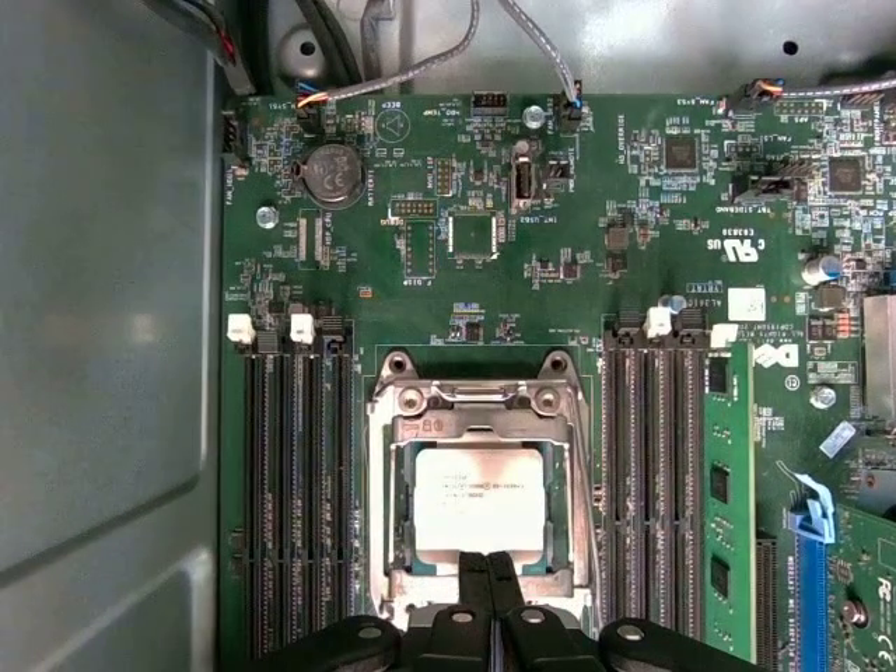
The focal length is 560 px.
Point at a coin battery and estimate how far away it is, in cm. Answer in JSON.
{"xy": [333, 175], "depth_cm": 19.0}
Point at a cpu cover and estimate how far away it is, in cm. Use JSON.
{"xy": [476, 405], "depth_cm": 18.9}
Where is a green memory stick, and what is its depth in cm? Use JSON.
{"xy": [718, 490], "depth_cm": 17.5}
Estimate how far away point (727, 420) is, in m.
0.172
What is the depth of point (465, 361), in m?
0.194
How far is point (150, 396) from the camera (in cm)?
15.5
